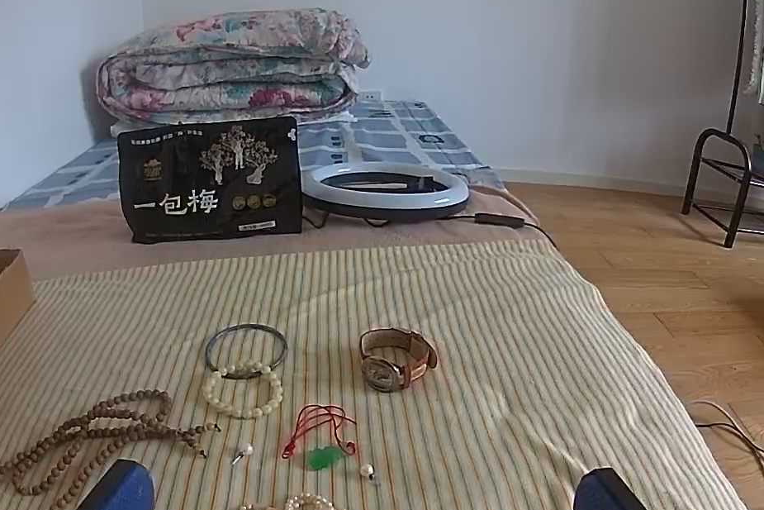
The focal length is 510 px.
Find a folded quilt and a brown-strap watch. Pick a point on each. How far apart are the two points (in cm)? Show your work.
Folded quilt: pixel (232, 61), depth: about 120.1 cm
Brown-strap watch: pixel (397, 360), depth: about 41.8 cm
Offset in the image plane: about 80.1 cm
Depth offset = 120.1 - 41.8 = 78.3 cm
Total distance = sqrt(offset in the image plane^2 + depth offset^2) = sqrt(80.1^2 + 78.3^2) = 112.0 cm
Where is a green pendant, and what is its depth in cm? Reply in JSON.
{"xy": [324, 457], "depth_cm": 32.8}
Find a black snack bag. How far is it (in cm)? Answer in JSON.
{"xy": [211, 193], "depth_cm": 60.9}
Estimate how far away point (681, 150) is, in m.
1.829
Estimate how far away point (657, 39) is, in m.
1.569
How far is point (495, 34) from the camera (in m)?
1.600
